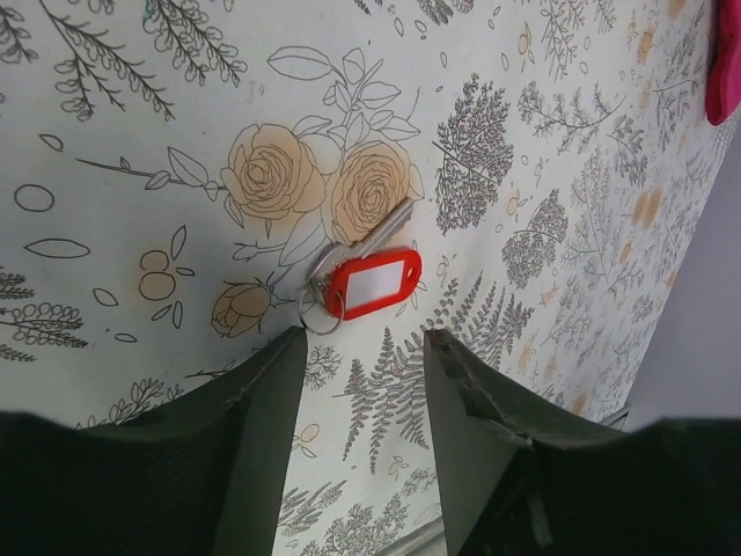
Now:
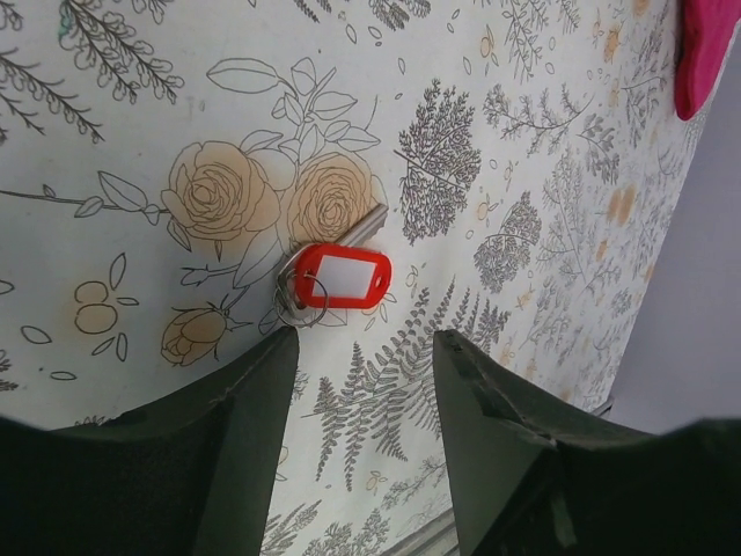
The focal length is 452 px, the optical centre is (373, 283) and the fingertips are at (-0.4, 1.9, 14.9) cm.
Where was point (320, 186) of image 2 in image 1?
[363, 172]
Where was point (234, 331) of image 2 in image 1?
[277, 308]
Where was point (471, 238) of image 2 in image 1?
[500, 231]
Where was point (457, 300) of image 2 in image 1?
[484, 293]
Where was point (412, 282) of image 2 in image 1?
[443, 271]
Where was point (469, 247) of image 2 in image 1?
[498, 240]
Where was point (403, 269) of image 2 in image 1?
[435, 258]
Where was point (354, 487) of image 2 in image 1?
[378, 470]
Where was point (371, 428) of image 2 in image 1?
[396, 413]
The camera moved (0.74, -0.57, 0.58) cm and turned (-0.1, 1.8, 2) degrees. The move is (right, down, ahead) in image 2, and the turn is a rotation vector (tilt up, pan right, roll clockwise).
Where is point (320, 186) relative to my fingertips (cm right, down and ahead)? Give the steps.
Match in image 1: (363, 172)
Lens distortion: small
Without the rotation = (363, 172) rotated by (0.1, -1.8, -2) degrees = (345, 172)
Parallax in x = 345 - 320 = 25 px
Pixels from centre = 345 - 373 = -28 px
Depth = (focal length * move right - pixels from centre * move ahead) / parallax = (452 * 0.74 - (-28) * 0.58) / 25 = (334.48 - (-16.24)) / 25 = 350.72 / 25 = 14.0 cm
Right of the camera = (x - centre x) * depth / focal length = (320 - 373) * 14.0 / 452 = -1.6 cm
Down from the camera = (y - centre y) * depth / focal length = (186 - 283) * 14.0 / 452 = -3.0 cm
From the fingertips = (right, down, depth) - fingertips = (-1.6, -3.0, 14.0) - (-0.4, 1.9, 14.9) = (-1.2, -4.9, -0.9) cm
Would closing now pinch that exact spot? no
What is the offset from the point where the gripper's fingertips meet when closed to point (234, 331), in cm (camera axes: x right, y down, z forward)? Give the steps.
Match in image 1: (277, 308)
Lens distortion: small
Without the rotation = (277, 308) rotated by (0.1, -1.8, -2) degrees = (263, 311)
Parallax in x = 263 - 234 = 29 px
Pixels from centre = 263 - 373 = -110 px
Depth = (focal length * move right - pixels from centre * move ahead) / parallax = (452 * 0.74 - (-110) * 0.58) / 29 = (334.48 - (-63.8)) / 29 = 398.28 / 29 = 13.7 cm
Right of the camera = (x - centre x) * depth / focal length = (234 - 373) * 13.7 / 452 = -4.2 cm
Down from the camera = (y - centre y) * depth / focal length = (331 - 283) * 13.7 / 452 = 1.5 cm
From the fingertips = (right, down, depth) - fingertips = (-4.2, 1.5, 13.7) - (-0.4, 1.9, 14.9) = (-3.8, -0.4, -1.2) cm
Would closing now pinch that exact spot? maybe
